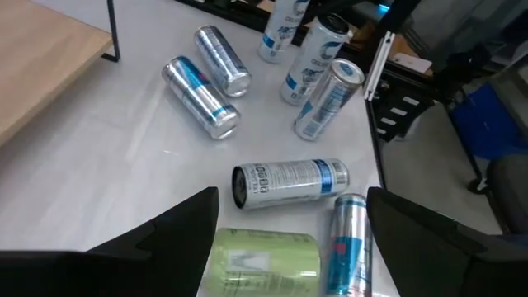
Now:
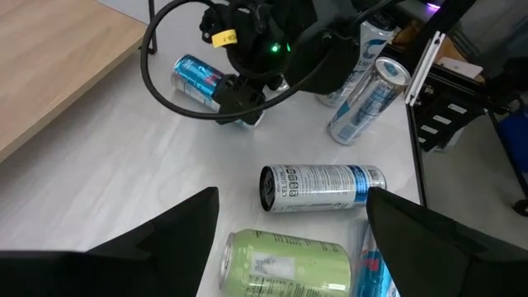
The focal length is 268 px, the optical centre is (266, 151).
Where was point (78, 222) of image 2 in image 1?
[50, 236]
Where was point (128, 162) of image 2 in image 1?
[98, 172]
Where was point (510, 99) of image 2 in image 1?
[454, 90]
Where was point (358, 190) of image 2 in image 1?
[324, 183]
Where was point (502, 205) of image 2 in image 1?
[457, 186]
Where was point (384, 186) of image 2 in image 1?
[347, 177]
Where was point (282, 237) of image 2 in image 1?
[256, 232]
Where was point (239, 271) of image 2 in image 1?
[217, 268]
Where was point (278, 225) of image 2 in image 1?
[251, 221]
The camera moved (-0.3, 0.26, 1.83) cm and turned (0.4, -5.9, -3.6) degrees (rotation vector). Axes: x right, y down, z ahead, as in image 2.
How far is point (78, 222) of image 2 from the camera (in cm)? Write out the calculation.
In image 1: (50, 236)
Lens distortion: small
Corrected for the turn = (50, 236) rotated by (-0.4, 5.9, 3.6) degrees = (87, 220)
Shift in x = 87 - 78 = 9 px, too small to triangulate
Depth by eye ~ 27.4 cm
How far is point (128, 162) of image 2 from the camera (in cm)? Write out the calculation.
In image 1: (98, 172)
Lens distortion: small
Corrected for the turn = (98, 172) rotated by (-0.4, 5.9, 3.6) degrees = (133, 163)
Shift in x = 133 - 128 = 5 px, too small to triangulate
Depth by eye ~ 32.4 cm
